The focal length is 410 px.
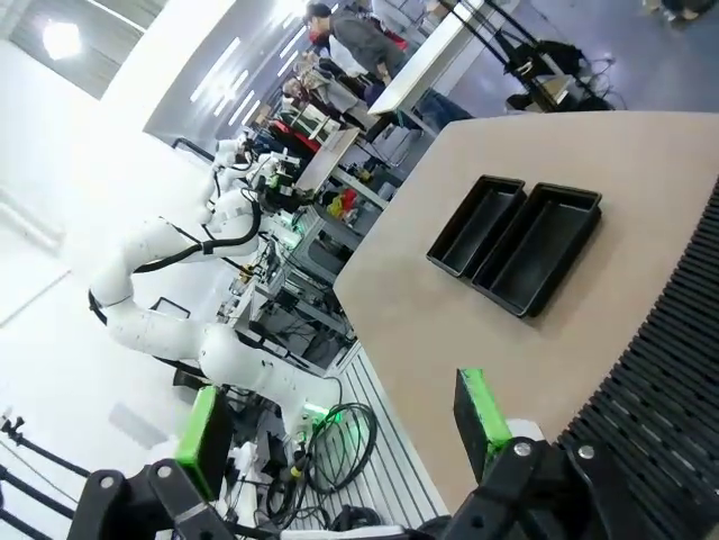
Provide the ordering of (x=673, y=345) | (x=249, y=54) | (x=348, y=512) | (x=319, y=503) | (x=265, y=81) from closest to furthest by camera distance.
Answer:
(x=673, y=345), (x=348, y=512), (x=319, y=503), (x=249, y=54), (x=265, y=81)

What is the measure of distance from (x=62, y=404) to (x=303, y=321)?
2179 mm

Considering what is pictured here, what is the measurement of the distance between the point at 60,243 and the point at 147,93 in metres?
1.836

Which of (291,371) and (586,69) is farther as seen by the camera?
(586,69)

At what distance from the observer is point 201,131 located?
226.52 inches

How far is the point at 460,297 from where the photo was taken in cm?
63.9

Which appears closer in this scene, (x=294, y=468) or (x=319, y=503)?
(x=319, y=503)

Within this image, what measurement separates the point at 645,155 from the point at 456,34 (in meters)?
1.785

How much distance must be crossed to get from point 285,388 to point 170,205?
138.55 inches

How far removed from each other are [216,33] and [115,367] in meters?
3.490

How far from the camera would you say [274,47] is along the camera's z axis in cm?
595.5

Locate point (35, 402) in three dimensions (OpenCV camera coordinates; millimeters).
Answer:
(-2470, 925, 2283)

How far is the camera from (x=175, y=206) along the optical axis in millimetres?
3884

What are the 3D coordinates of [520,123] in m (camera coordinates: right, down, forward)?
(0.329, -0.323, 0.757)

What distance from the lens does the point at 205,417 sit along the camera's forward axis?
0.109 metres

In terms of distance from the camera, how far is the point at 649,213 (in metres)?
0.393

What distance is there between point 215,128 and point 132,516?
7.234 metres

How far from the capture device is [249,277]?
287.2cm

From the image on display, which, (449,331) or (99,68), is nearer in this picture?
(449,331)

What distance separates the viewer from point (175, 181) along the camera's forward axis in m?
3.813

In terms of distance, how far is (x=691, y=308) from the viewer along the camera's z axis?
28.4 cm

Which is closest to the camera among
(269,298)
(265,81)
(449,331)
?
(449,331)

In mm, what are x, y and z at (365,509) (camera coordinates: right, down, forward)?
(9, 450, 718)
